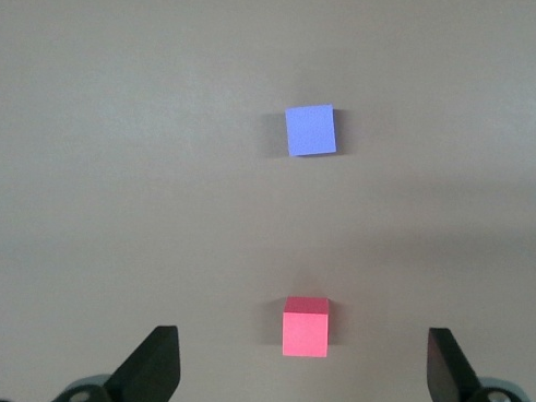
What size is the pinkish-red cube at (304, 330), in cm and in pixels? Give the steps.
Actual span: about 8.2 cm
Edge pixels: (304, 357), (306, 297)
Span in the image = sqrt((306 - 304)^2 + (357 - 297)^2) = 60 px
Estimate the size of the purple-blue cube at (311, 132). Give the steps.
Actual span: about 6.1 cm
Edge pixels: (309, 106), (313, 154)
Span in the image = sqrt((313 - 309)^2 + (154 - 106)^2) = 48 px
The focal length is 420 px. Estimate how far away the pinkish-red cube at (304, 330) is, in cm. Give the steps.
Distance = focal length * actual span / span in the image = 420 * 8.2 / 60 = 57.4 cm
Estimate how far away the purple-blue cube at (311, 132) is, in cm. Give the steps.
Distance = focal length * actual span / span in the image = 420 * 6.1 / 48 = 53.4 cm
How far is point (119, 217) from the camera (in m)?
0.609
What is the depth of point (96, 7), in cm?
57.4
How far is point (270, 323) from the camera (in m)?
0.630
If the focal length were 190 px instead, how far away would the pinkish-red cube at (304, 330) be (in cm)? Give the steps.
Distance = focal length * actual span / span in the image = 190 * 8.2 / 60 = 26.0 cm
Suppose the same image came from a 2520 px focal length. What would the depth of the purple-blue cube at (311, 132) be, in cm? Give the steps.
Distance = focal length * actual span / span in the image = 2520 * 6.1 / 48 = 320.2 cm
